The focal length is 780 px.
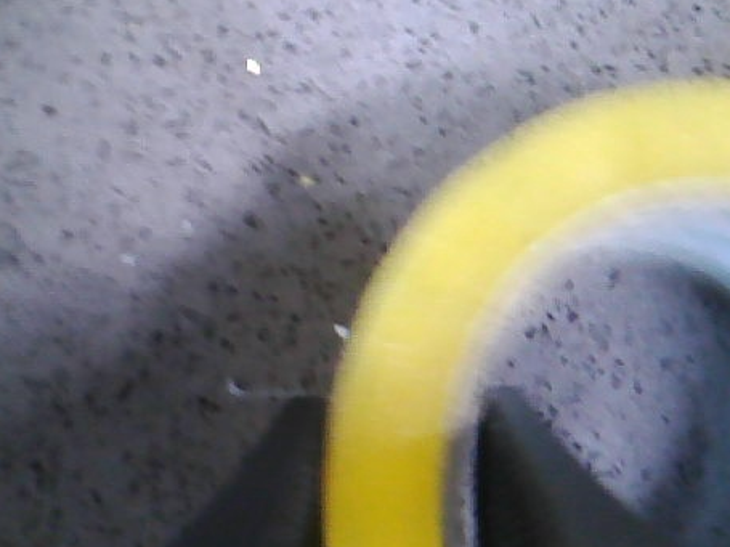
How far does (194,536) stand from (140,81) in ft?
0.35

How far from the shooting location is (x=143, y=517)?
149 mm

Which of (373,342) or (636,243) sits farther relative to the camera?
(636,243)

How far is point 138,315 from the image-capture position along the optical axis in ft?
0.50

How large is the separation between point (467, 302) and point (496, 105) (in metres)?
0.07

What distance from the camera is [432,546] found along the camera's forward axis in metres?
0.10

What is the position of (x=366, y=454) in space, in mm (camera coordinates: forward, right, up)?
(97, 0, -22)

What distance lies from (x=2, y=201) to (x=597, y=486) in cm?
12.3

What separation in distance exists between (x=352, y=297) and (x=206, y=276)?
0.092ft

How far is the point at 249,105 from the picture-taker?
157 mm

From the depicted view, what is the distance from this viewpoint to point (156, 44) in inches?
6.20

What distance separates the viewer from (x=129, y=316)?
153mm

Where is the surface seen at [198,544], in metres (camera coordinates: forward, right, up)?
(0.075, -0.015, -0.025)

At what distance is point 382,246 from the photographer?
0.506 ft

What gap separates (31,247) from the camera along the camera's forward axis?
0.15 metres

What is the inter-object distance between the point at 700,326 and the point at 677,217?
0.05 metres

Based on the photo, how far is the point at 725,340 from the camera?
0.501 ft

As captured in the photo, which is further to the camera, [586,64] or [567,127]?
[586,64]

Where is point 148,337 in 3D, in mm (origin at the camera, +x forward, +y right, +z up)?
(152, -40, -12)

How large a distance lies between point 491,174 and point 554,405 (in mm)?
65

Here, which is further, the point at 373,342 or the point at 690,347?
the point at 690,347
